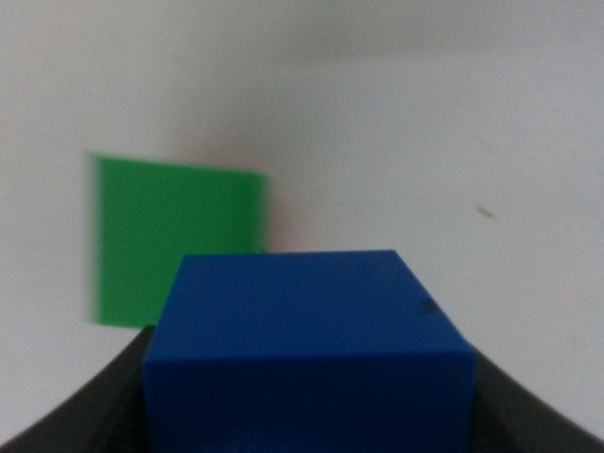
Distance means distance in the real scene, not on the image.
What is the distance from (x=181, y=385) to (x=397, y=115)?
19.8 cm

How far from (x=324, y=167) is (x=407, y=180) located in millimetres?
39

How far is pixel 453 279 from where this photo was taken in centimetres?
26.9

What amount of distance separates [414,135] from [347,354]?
18.5 cm

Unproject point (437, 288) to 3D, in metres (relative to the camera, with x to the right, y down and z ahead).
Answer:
(0.062, 0.029, 0.269)

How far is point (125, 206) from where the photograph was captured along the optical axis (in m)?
0.164

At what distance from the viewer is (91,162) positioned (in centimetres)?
25.6

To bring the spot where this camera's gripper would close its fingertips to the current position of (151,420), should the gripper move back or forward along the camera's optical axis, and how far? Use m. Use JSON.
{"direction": "back", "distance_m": 0.024}

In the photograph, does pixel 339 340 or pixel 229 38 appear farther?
pixel 229 38

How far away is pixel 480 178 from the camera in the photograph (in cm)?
26.9

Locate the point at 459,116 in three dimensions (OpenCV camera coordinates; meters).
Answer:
(0.072, -0.050, 0.267)

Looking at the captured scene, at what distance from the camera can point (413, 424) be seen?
10.2cm

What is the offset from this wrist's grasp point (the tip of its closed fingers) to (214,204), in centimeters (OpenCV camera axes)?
(-2.4, -3.9, 4.7)

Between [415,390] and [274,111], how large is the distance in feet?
0.602

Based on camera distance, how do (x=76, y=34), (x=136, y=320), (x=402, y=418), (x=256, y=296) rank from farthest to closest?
1. (x=76, y=34)
2. (x=136, y=320)
3. (x=256, y=296)
4. (x=402, y=418)

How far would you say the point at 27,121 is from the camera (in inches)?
9.95

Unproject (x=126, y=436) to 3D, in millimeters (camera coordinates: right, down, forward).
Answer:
(-28, 33, 89)

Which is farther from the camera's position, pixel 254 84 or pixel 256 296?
pixel 254 84

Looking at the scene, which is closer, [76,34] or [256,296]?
[256,296]

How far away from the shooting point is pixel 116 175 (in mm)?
163

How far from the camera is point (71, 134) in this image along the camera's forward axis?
10.02 inches

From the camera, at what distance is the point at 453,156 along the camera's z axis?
26.8cm

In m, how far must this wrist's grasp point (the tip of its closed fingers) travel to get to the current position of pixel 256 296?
0.020

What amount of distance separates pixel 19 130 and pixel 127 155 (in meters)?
0.051

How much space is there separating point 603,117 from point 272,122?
0.495 ft

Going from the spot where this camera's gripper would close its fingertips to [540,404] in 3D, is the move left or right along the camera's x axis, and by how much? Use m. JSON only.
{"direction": "right", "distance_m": 0.038}

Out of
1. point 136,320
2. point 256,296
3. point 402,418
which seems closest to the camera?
point 402,418
